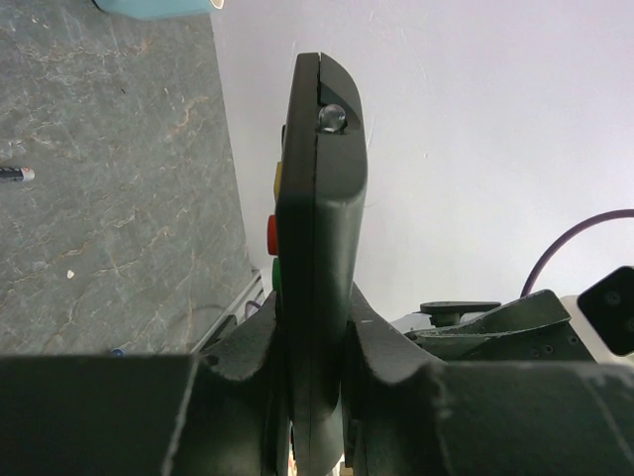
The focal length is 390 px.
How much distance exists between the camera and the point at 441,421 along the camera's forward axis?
0.03 m

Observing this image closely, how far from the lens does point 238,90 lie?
2.412 feet

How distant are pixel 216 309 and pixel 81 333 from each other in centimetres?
28.2

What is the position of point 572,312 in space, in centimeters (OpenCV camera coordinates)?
(15.5, 4.6, 23.9)

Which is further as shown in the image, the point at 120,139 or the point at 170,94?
the point at 170,94

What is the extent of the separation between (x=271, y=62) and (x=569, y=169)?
0.60 meters

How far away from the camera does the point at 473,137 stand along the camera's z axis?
0.74 metres

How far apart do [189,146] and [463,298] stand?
607 millimetres

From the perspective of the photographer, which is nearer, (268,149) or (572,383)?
(572,383)

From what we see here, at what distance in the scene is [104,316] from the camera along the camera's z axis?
1.096 feet

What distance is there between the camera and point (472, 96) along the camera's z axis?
0.72 m

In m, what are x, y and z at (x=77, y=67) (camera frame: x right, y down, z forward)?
(-0.212, -0.147, 0.332)

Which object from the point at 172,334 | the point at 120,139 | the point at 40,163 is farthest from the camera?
the point at 172,334

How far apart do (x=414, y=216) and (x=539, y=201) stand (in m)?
0.24

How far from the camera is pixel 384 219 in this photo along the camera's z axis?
2.566ft

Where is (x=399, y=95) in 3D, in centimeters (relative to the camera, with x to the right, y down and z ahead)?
(14.4, -26.9, 72.9)

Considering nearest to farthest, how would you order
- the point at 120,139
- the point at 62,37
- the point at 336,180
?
the point at 336,180 < the point at 62,37 < the point at 120,139

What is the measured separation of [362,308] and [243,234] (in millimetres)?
669

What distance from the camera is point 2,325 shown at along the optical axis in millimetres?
241

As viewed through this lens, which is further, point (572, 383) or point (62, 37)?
point (62, 37)

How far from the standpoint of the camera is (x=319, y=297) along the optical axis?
69mm

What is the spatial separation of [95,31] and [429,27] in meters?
0.56

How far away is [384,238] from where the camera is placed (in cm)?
79.1
